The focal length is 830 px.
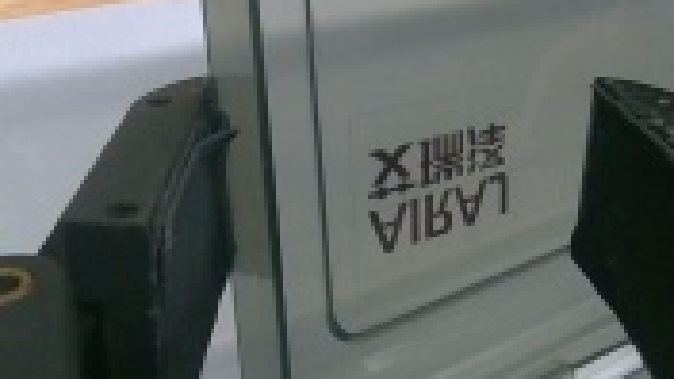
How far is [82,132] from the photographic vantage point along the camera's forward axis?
0.157 metres

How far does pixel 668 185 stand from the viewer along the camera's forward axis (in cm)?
8.4

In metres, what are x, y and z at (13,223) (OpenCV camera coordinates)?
(-0.057, 0.006, 0.145)

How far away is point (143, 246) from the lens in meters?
0.073

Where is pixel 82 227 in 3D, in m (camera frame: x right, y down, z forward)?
(-0.023, 0.003, 0.073)

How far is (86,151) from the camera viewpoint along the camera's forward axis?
15.6 cm

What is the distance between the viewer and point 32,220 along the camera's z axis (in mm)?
146

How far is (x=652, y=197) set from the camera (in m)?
0.088

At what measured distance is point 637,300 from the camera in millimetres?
90

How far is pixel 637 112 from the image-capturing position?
0.093 meters

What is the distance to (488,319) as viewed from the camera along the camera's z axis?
152 millimetres

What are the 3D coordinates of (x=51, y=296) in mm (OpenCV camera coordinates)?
(-24, 9, 69)

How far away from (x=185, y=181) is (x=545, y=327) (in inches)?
3.86
